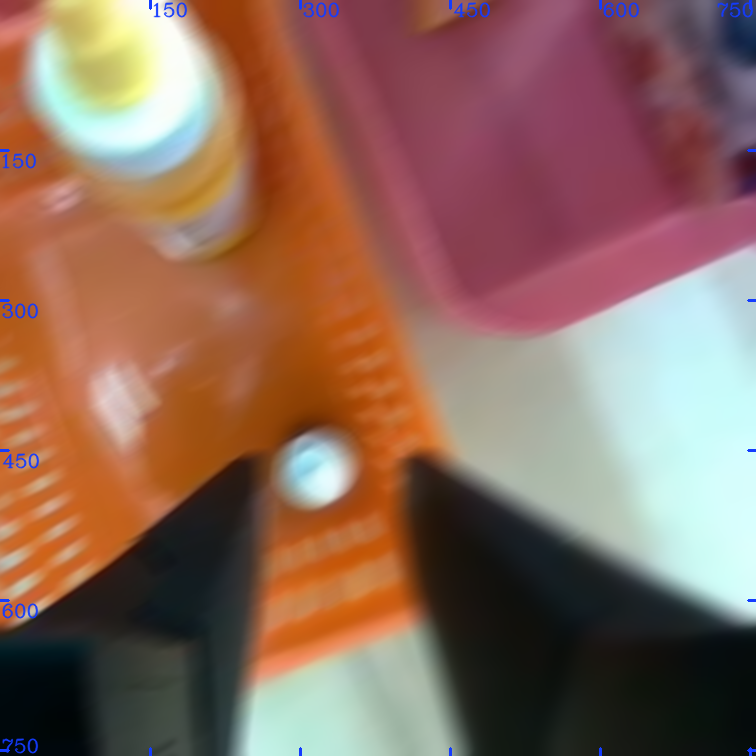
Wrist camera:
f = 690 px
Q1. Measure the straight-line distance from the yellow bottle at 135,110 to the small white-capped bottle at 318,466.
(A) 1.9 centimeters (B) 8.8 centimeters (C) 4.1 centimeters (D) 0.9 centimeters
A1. (B) 8.8 centimeters

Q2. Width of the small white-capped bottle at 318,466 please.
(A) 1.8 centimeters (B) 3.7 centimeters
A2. (A) 1.8 centimeters

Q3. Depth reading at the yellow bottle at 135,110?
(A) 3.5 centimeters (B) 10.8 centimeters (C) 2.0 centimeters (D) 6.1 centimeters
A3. (B) 10.8 centimeters

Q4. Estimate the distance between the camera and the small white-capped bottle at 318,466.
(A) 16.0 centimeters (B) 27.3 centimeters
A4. (A) 16.0 centimeters

